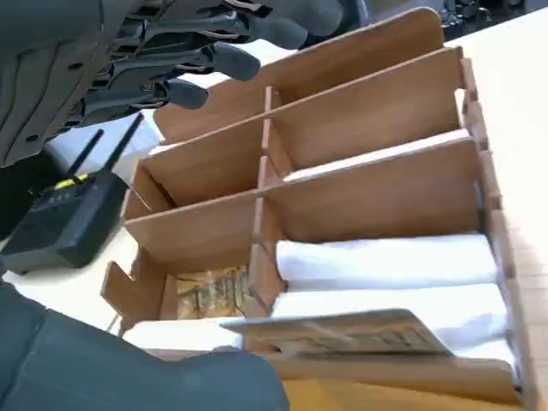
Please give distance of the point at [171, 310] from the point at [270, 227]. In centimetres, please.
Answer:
9.7 centimetres
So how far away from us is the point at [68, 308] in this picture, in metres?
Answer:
0.359 metres
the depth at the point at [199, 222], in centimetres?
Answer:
20.6 centimetres
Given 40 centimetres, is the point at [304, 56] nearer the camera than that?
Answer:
yes
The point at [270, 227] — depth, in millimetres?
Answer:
185 millimetres
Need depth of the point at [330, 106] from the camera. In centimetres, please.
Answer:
19.9 centimetres
